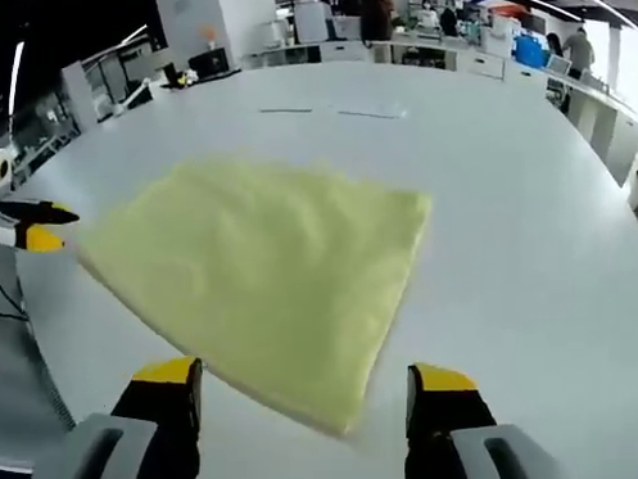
Q1. How far from the bench located at (521, 212) is the spot at (218, 135)? Use a full sentence.
A1. The vector from the spot at (218, 135) to the bench located at (521, 212) has a length of 493 mm.

Q2. checking depth order, the spot at (105, 225) or the garment located at (265, 270) nearer the camera? Use a full sentence.
A2. Of the two, the spot at (105, 225) and the garment located at (265, 270), the one nearest the camera is the garment located at (265, 270).

Q3. the depth at the bench located at (521, 212)? Use a full sentence.
A3. From the look of it, the bench located at (521, 212) is 230 mm from the camera.

Q4. Checking: how far is the spot at (276, 260) from my camera right now? Use a full sentence.
A4. In camera coordinates, the spot at (276, 260) has a depth of 222 mm.

Q5. How distant is the spot at (276, 260) from the garment located at (265, 270)? Use a full sentence.
A5. The 3D distance between the garment located at (265, 270) and the spot at (276, 260) comes to 13 mm.

